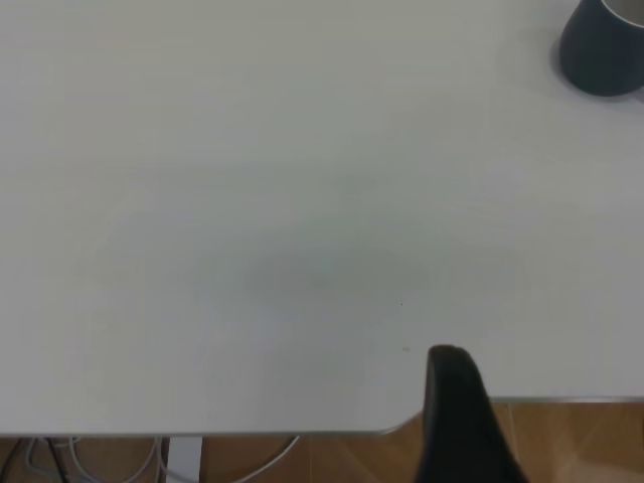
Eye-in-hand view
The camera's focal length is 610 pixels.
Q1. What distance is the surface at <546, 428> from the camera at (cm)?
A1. Depth: 142.4 cm.

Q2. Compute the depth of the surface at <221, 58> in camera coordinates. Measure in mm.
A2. Maybe 588 mm.

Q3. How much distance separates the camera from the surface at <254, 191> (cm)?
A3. Looks like 52.8 cm.

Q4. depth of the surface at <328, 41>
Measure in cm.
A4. I'd say 60.2 cm.

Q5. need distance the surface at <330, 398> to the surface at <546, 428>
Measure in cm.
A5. About 112.8 cm, straight-line.

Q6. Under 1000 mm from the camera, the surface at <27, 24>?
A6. Yep.

